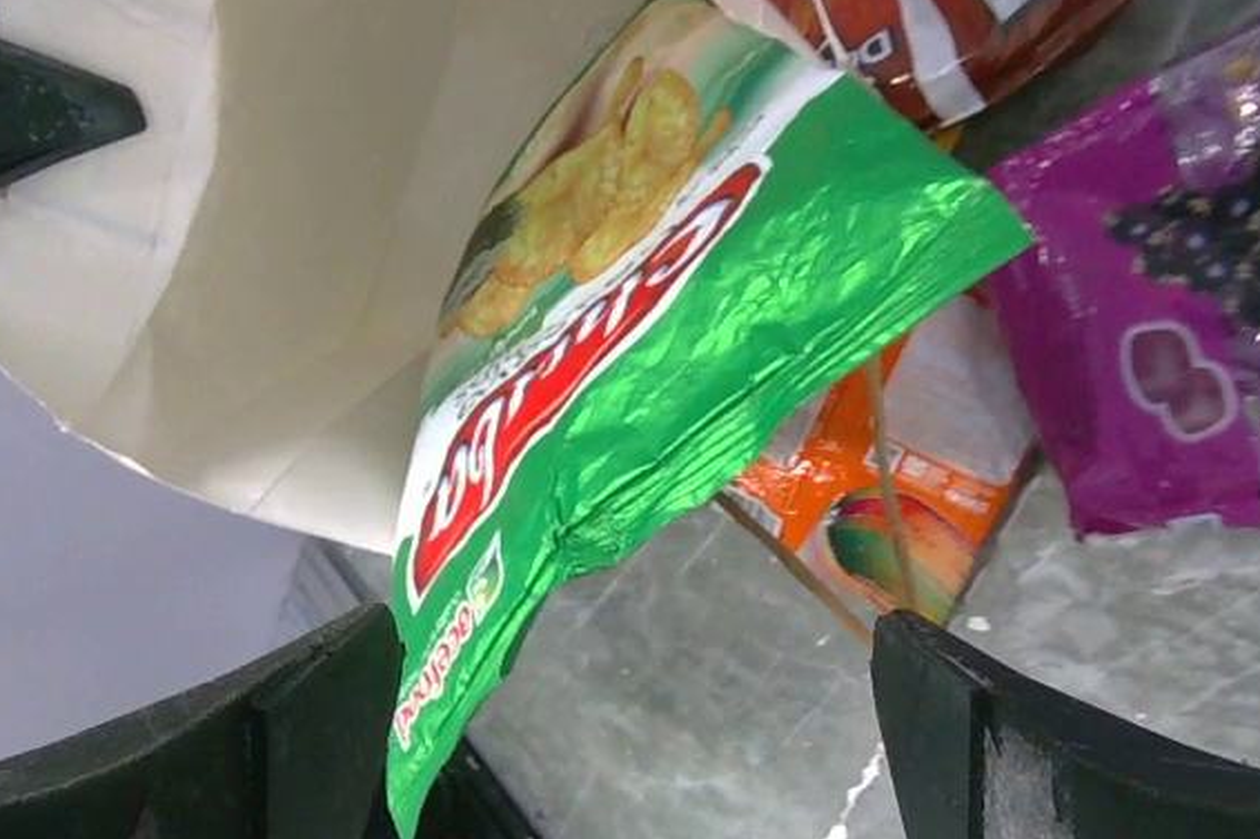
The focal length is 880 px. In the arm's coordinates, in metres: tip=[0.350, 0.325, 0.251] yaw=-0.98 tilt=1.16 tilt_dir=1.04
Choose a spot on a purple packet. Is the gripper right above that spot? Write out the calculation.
Purple packet: pixel (1183, 306)
Going straight down, the gripper lands at: (1122, 607)
Gap right in the image ≈ 0.038 m
Gap up in the image ≈ 0.090 m
Image right, in the arm's axes = (cos(yaw), sin(yaw)) = (cos(-0.98), sin(-0.98)) = (0.557, -0.830)
Image up, in the arm's axes = (-sin(yaw), cos(yaw)) = (0.830, 0.557)
Move = gap right × image right + gap up × image up = 0.038 × (0.557, -0.830) + 0.090 × (0.830, 0.557) = (0.096, 0.019) m
Target = tip + move = (0.350, 0.325) + (0.096, 0.019) = (0.446, 0.344) m
Distance to move = √(0.096² + 0.019²) = 0.098 m
Lined up (within 0.02 m)? 0.098 ≥ 0.02, so no
